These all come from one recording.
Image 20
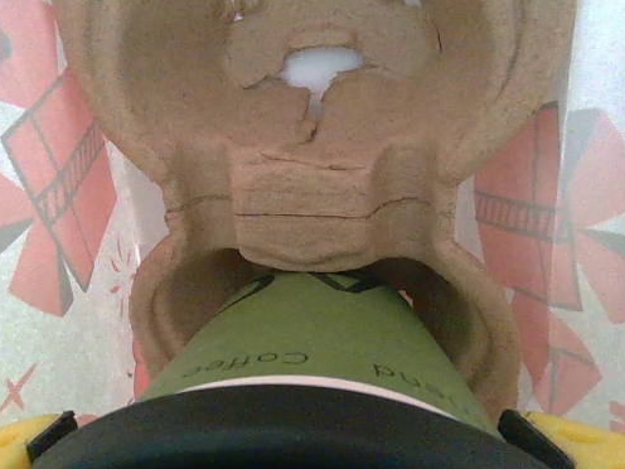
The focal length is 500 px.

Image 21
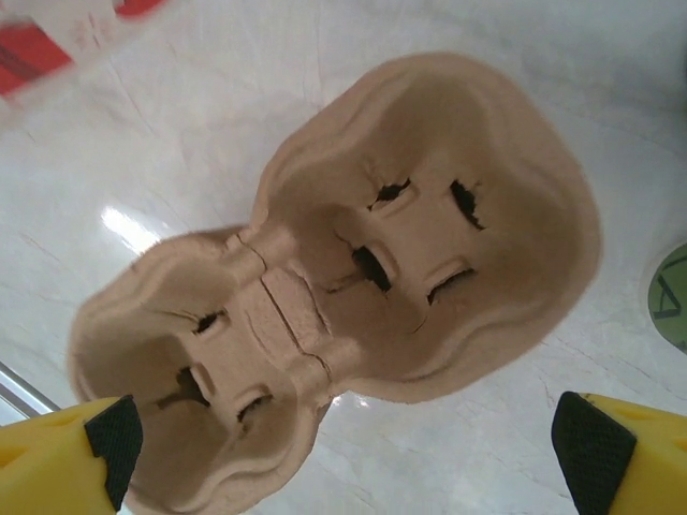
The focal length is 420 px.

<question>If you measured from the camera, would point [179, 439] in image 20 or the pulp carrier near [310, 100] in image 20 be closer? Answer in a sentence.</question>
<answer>When point [179, 439] in image 20 and the pulp carrier near [310, 100] in image 20 are compared by distance to the camera, the closer is point [179, 439] in image 20.</answer>
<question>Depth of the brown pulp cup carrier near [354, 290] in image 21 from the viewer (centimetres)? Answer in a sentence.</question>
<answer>The distance from the camera to the brown pulp cup carrier near [354, 290] in image 21 is 17.3 centimetres.</answer>
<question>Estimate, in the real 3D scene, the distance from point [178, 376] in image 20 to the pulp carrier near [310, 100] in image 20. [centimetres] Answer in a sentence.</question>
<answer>A straight line from point [178, 376] in image 20 to the pulp carrier near [310, 100] in image 20 would be 9.9 centimetres long.</answer>
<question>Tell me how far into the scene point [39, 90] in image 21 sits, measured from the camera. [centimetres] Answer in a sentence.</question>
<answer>Point [39, 90] in image 21 is at a depth of 27.2 centimetres.</answer>
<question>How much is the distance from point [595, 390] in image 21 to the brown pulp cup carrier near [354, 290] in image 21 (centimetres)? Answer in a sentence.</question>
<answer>The actual distance between point [595, 390] in image 21 and the brown pulp cup carrier near [354, 290] in image 21 is close to 17.9 centimetres.</answer>
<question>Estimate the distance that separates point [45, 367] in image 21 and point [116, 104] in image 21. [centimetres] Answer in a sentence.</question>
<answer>Between point [45, 367] in image 21 and point [116, 104] in image 21, the distance is 19.3 centimetres.</answer>
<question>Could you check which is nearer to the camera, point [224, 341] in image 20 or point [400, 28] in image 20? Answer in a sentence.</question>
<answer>Of point [224, 341] in image 20 and point [400, 28] in image 20, nearest the camera position is point [224, 341] in image 20.</answer>
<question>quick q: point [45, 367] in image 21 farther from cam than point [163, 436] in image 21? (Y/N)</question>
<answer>Y</answer>
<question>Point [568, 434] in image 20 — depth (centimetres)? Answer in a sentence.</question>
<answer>Judging by eye, point [568, 434] in image 20 is 8.0 centimetres from the camera.</answer>
